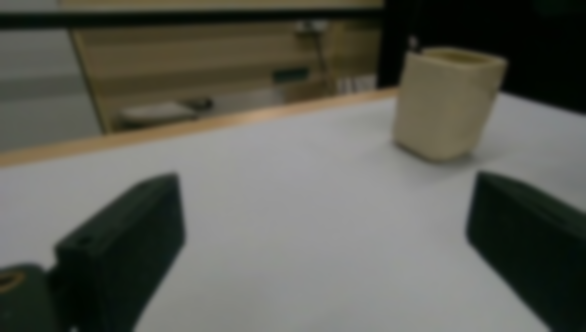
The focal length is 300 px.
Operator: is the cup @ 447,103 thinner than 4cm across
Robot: nope
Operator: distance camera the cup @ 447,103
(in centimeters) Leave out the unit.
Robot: 29.6
